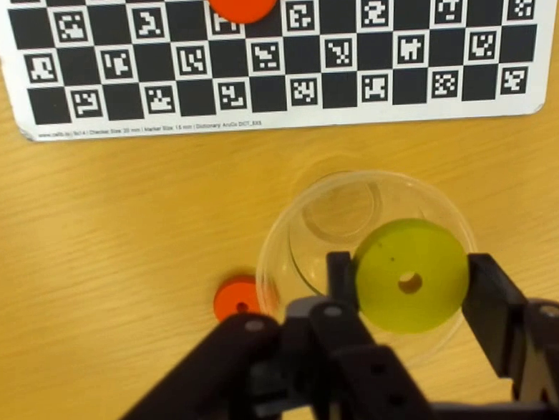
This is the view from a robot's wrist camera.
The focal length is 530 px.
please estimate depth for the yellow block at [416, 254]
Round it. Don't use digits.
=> sixteen centimetres
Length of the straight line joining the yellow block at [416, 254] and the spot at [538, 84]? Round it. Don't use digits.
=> nineteen centimetres
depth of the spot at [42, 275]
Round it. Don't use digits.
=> thirty-four centimetres
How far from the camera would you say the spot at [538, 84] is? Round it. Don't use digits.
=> twenty-nine centimetres
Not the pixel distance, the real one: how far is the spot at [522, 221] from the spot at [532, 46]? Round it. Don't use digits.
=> eleven centimetres
